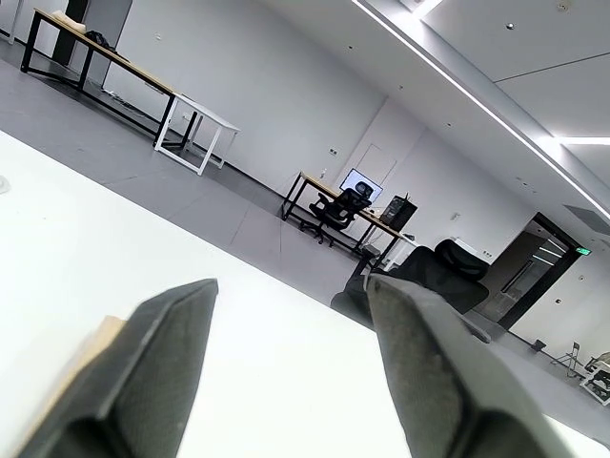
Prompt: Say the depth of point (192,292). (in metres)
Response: Around 0.081 metres.

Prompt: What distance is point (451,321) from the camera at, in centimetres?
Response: Around 6.5 centimetres.

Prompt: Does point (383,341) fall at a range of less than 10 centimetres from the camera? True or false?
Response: True.

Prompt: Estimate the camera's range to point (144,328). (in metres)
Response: Around 0.063 metres.

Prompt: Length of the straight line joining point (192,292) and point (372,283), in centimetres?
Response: Around 5.7 centimetres.

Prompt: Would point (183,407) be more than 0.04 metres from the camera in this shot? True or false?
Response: True.

